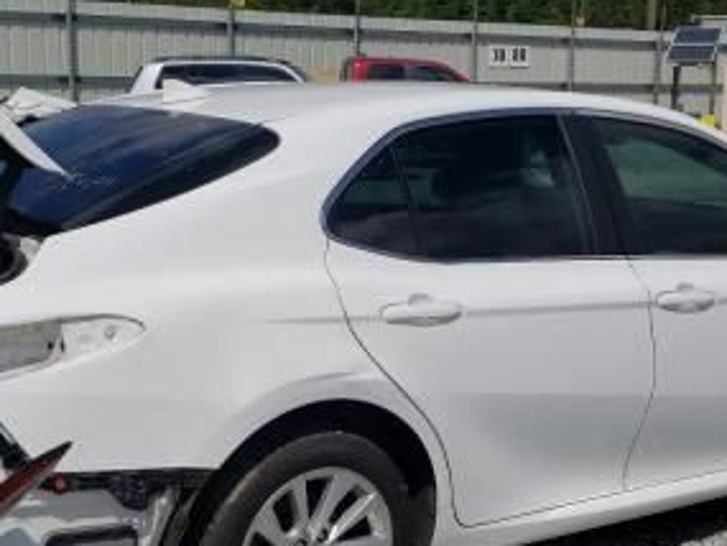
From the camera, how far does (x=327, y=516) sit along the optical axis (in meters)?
3.49

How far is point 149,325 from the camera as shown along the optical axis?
316 centimetres

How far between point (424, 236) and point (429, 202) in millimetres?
116

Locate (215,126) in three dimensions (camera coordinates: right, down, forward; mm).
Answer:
(-434, -427, 3820)

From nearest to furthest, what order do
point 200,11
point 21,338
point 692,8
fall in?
1. point 21,338
2. point 200,11
3. point 692,8

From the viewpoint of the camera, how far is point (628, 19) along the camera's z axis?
170ft

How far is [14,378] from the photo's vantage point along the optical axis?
3022 millimetres

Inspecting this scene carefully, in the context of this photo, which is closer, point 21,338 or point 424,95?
point 21,338

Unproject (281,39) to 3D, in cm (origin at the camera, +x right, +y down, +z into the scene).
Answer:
(-145, -411, 2324)

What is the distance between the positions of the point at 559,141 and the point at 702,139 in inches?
26.5

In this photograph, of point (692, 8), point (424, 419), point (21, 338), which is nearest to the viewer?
point (21, 338)

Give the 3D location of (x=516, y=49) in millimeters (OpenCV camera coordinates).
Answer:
(2989, -4342, 25734)

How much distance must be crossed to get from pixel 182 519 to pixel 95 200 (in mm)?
873

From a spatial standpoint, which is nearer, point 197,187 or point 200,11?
point 197,187

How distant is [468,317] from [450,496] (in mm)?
531

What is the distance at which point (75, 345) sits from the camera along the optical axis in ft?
10.2

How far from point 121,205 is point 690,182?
2.12 metres

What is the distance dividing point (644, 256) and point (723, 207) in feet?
1.78

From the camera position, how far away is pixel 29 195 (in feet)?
11.7

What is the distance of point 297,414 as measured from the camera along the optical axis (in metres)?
3.42

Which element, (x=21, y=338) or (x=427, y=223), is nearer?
(x=21, y=338)

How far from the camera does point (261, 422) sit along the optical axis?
3299 millimetres

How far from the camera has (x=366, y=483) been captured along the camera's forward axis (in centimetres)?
354
